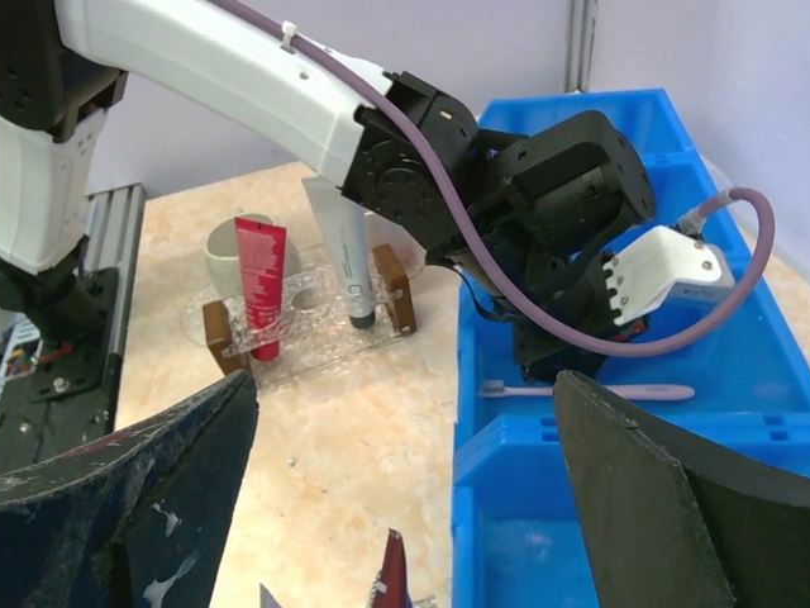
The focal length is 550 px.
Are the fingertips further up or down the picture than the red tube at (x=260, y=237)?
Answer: Down.
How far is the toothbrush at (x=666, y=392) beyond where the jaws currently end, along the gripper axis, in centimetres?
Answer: ~16.7 cm.
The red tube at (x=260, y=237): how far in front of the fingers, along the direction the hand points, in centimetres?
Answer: ~26.1 cm.
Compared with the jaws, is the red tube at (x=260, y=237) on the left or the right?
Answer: Left.
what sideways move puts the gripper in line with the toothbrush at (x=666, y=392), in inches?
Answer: Right by 8.4 in.
